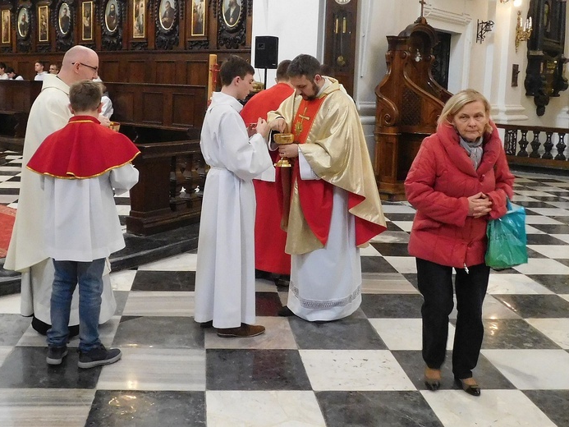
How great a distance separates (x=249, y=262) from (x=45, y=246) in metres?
1.10

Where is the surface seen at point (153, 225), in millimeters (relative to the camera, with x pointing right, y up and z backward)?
(-1174, -106, -6132)

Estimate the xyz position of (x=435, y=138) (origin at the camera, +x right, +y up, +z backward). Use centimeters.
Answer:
(68, 34, -311)

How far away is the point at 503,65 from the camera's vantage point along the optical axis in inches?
527

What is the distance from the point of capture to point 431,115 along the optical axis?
352 inches

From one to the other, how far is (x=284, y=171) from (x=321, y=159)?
42 cm

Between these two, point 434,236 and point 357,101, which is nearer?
point 434,236

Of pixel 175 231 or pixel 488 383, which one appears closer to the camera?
pixel 488 383

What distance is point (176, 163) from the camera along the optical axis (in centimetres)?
654

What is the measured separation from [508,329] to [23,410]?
2.86m

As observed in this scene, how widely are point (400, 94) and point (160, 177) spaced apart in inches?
163

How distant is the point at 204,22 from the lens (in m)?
13.8

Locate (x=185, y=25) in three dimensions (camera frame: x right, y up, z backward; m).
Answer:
(-2.05, 3.88, -14.20)

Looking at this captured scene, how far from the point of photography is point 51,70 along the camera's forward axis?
40.7 ft

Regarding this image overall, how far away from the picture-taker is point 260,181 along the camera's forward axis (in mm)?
5147

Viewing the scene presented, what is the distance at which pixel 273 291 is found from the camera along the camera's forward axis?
494 centimetres

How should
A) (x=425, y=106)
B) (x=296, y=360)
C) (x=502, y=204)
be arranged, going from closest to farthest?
(x=502, y=204) < (x=296, y=360) < (x=425, y=106)

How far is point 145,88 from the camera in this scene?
12.5 meters

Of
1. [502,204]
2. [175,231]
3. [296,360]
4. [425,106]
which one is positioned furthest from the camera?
[425,106]

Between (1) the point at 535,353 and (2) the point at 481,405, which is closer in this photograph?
(2) the point at 481,405

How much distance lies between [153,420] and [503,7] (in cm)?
1214

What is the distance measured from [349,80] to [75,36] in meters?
9.95

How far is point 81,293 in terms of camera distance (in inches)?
132
